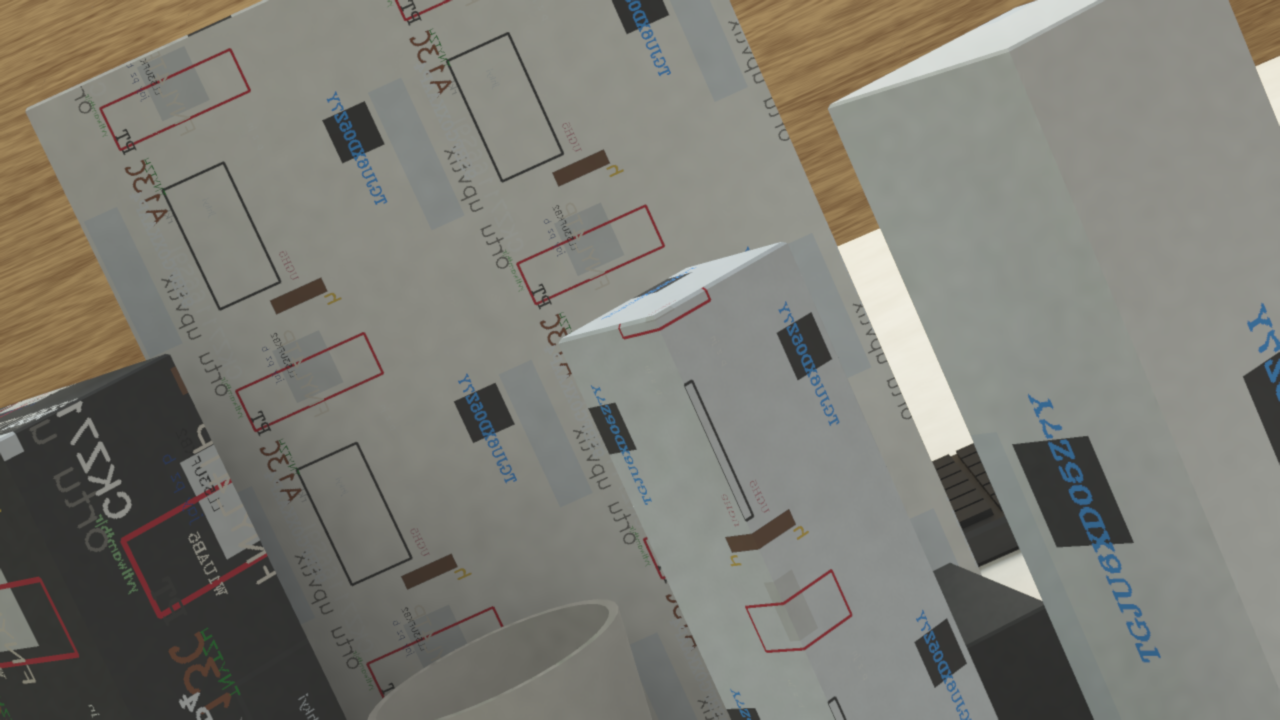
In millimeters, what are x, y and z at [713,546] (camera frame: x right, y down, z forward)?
(16, 42, 574)

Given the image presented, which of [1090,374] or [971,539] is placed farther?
[971,539]

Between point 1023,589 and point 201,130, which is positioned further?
point 1023,589

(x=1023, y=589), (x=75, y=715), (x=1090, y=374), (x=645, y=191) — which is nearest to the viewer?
(x=1090, y=374)

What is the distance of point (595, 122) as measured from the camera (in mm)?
791

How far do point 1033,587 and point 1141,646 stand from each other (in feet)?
0.854

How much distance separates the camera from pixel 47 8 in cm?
352.7

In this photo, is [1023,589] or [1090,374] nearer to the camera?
[1090,374]

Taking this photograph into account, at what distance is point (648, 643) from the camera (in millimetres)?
815

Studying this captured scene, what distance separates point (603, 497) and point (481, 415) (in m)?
0.046

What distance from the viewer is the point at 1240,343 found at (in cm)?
61.7

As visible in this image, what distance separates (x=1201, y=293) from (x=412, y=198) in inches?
10.80

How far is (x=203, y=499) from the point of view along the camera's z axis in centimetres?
74.4

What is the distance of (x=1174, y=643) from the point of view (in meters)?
0.635

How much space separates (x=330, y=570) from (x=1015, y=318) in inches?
10.69

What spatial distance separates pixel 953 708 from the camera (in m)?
0.589

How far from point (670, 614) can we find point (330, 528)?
0.111m

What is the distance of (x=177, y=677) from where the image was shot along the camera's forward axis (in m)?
0.731

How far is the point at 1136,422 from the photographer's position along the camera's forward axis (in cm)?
61.0

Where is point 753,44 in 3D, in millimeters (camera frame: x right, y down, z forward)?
(157, -435, 3542)

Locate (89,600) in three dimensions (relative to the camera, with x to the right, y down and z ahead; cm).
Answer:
(-15.4, 6.7, 71.8)

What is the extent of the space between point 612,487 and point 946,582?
121 millimetres

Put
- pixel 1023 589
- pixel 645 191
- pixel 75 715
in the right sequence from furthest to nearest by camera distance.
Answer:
pixel 1023 589
pixel 645 191
pixel 75 715
